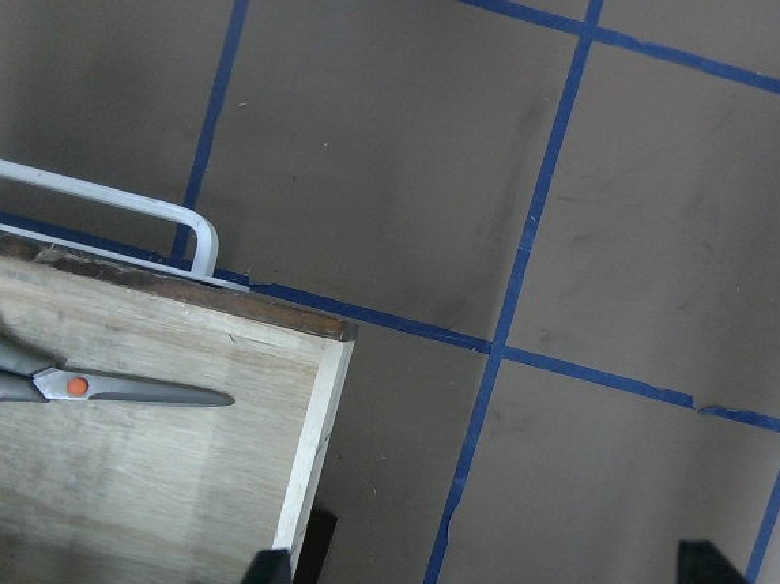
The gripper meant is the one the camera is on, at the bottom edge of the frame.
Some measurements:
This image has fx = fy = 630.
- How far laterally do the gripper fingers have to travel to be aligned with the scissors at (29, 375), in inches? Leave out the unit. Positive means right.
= -9.0
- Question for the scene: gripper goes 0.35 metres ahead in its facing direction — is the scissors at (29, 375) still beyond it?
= no
